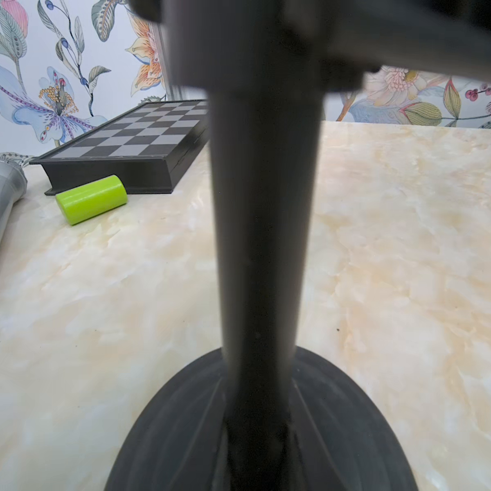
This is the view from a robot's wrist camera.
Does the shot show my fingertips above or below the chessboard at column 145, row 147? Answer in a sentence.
The fingertips appear below the chessboard at column 145, row 147 in the shot.
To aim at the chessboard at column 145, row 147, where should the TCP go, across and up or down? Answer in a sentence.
Correction is 13.6 cm to the left and 3.0 cm up.
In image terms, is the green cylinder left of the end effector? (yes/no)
Yes
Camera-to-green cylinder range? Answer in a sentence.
That's 27.4 cm.
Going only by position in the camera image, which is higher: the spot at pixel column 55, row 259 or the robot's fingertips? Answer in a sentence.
The spot at pixel column 55, row 259 is higher in the camera image.
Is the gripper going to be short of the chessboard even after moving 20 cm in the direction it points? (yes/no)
Yes
